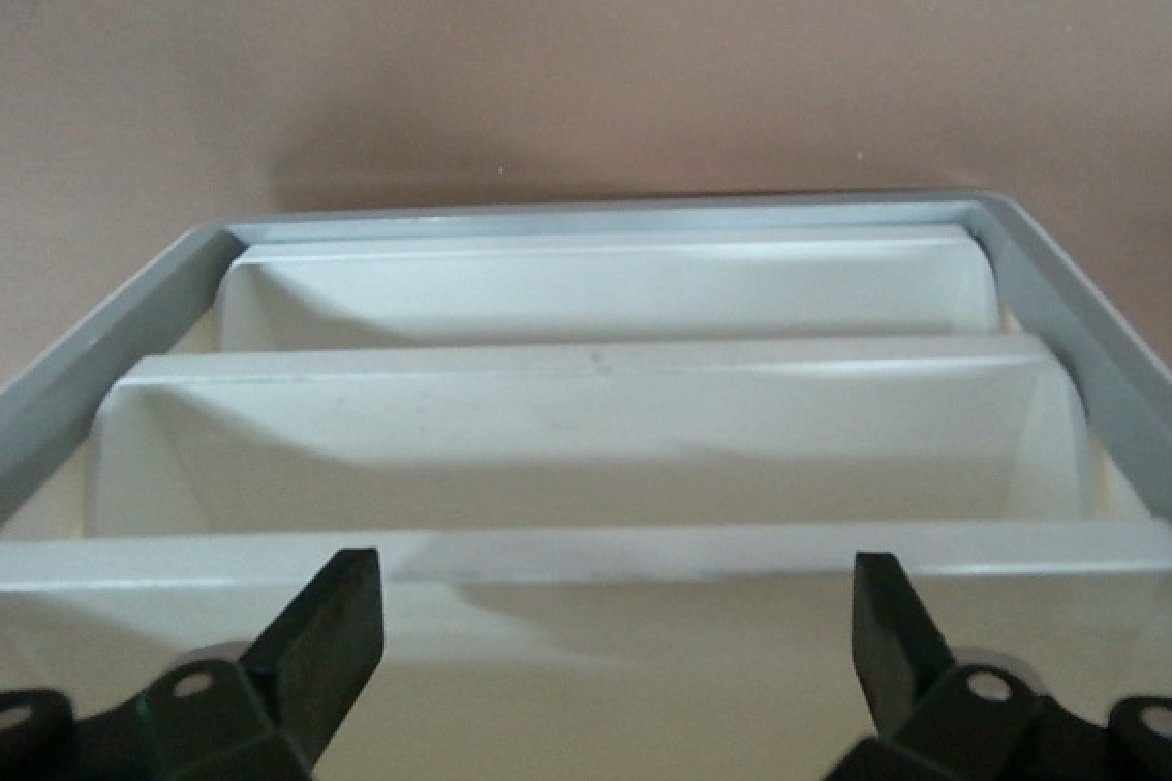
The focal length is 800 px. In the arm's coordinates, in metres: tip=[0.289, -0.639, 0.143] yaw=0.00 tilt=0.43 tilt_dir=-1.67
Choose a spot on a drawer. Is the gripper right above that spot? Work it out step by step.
Drawer: at (621, 558)
Going straight down, the gripper lands at: (617, 596)
Offset right in the picture ≈ 0.002 m
Offset up in the picture ≈ 0.016 m
Picture right, in the arm's axes = (cos(yaw), sin(yaw)) = (cos(0.00), sin(0.00)) = (1.000, 0.000)
Picture up, in the arm's axes = (-sin(yaw), cos(yaw)) = (0.000, 1.000)
Move = offset right * picture right + offset up * picture up = 0.002 * (1.000, 0.000) + 0.016 * (0.000, 1.000) = (0.002, 0.016) m
New position = tip + move = (0.289, -0.639) + (0.002, 0.016) = (0.291, -0.623) m
Length of the move = sqrt(0.002^2 + 0.016^2) = 0.016 m
Lined up (within 0.02 m)? 0.016 < 0.02, so yes
